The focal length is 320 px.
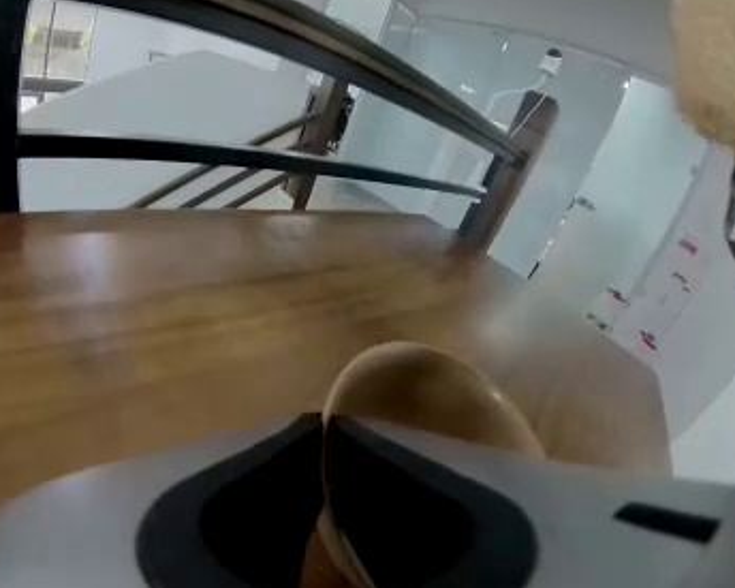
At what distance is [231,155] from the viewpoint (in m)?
0.449

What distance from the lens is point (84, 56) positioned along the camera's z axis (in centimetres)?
405.4

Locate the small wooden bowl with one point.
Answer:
(426, 392)

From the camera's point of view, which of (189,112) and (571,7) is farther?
(571,7)

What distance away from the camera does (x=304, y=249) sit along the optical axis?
1.290 feet

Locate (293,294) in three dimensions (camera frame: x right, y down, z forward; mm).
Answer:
(-71, 1, 307)

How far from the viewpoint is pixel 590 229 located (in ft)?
9.958

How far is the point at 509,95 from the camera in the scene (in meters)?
3.157

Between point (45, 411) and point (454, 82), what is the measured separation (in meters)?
4.484

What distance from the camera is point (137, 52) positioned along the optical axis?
4.723m

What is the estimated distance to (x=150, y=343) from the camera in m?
0.189

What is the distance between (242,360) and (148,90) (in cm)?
193.0

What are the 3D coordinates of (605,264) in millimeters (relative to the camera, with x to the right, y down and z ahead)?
(2454, -254, 3006)

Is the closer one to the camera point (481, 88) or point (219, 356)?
point (219, 356)

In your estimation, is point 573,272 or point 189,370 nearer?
point 189,370

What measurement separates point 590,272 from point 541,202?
2.953 feet

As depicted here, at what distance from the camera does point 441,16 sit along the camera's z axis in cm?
325.0

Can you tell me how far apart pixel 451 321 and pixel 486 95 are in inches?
155.44
